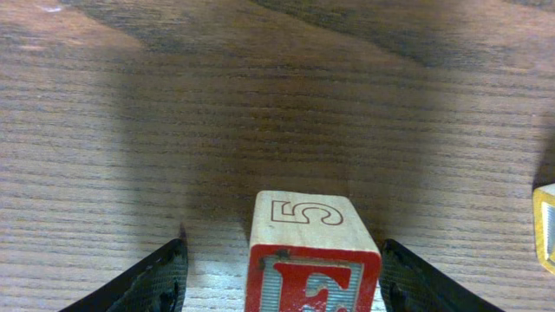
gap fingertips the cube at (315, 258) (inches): 1.4
